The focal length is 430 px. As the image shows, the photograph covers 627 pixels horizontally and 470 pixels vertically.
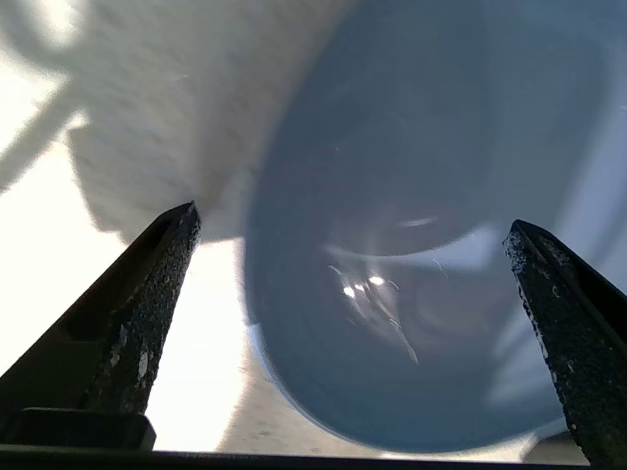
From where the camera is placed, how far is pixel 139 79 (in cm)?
9.4

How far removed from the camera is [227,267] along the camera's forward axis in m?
0.126

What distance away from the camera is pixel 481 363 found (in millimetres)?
170

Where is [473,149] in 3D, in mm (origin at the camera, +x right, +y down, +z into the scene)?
(50, -27, 133)

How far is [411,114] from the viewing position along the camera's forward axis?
121mm

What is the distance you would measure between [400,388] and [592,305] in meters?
0.093

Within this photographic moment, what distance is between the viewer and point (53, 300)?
0.369 feet

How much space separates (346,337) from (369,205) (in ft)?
0.158

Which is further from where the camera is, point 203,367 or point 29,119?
point 203,367

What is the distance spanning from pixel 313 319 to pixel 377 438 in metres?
0.053

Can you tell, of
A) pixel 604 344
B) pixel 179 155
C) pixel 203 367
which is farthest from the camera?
pixel 203 367

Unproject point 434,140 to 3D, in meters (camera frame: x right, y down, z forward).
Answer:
(0.036, -0.028, 0.127)

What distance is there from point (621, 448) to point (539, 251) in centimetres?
4.2

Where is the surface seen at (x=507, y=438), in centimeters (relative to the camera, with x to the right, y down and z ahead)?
(7.6, 8.0, 16.4)

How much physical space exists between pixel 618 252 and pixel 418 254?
83 mm

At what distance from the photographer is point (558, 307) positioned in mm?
90

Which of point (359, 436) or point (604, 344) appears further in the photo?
point (359, 436)

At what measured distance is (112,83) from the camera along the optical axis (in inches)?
3.68

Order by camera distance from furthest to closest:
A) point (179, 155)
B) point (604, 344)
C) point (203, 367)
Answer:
point (203, 367), point (179, 155), point (604, 344)

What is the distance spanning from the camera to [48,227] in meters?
0.104

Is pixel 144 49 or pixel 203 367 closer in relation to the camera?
pixel 144 49

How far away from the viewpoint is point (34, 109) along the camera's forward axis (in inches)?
3.61

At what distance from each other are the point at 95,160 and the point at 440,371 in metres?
0.141
